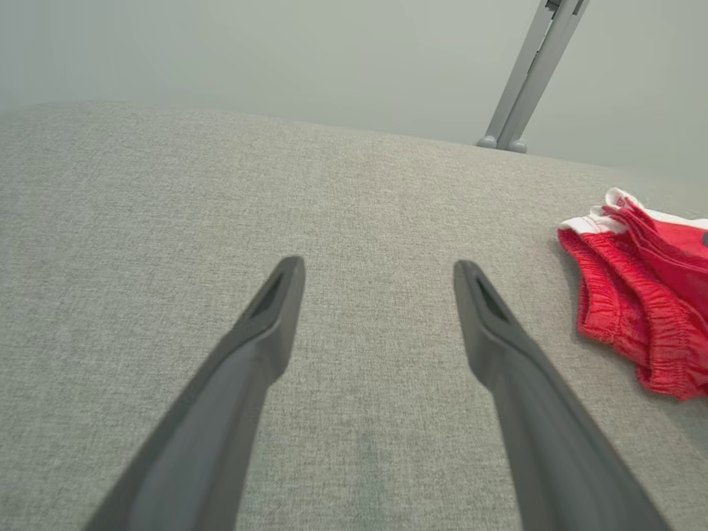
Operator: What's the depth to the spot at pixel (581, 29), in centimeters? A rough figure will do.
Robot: 55 cm.
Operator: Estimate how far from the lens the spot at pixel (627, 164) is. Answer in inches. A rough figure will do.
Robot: 28 in.
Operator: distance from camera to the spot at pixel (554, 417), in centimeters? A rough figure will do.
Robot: 6 cm.
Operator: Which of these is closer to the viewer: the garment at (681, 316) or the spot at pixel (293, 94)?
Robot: The garment at (681, 316).
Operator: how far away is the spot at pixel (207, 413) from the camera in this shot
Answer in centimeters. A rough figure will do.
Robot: 6 cm.
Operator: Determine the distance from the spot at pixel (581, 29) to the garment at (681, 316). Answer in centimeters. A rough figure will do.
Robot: 56 cm.
